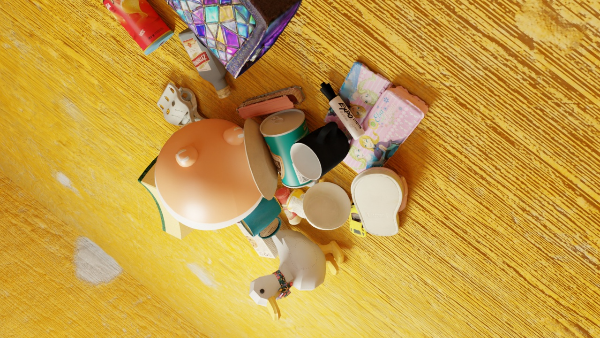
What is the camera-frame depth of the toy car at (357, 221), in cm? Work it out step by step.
Edges: (351, 205), (365, 237)
True size parallel to the image plane ≈ 8.3 cm
Size in pixels = √((365 - 351)² + (237 - 205)²) = 35 px
Focal length ≈ 430 px
Distance from the camera = focal length × true size / size in pixels = 430 × 8.3 / 35 = 102.0 cm
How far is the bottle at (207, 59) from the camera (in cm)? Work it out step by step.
Edges: (179, 33), (230, 93)
True size parallel to the image plane ≈ 17.4 cm
Size in pixels = √((230 - 179)² + (93 - 33)²) = 79 px
Distance from the camera = focal length × true size / size in pixels = 430 × 17.4 / 79 = 94.7 cm
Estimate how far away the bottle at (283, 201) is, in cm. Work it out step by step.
Edges: (279, 187), (299, 223)
True size parallel to the image plane ≈ 11.1 cm
Size in pixels = √((299 - 279)² + (223 - 187)²) = 41 px
Distance from the camera = focal length × true size / size in pixels = 430 × 11.1 / 41 = 116.4 cm
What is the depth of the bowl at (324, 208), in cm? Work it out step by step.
Edges: (302, 205), (351, 205)
True size parallel to the image plane ≈ 11.6 cm
Size in pixels = 351 - 302 = 49 px
Distance from the camera = focal length × true size / size in pixels = 430 × 11.6 / 49 = 101.8 cm
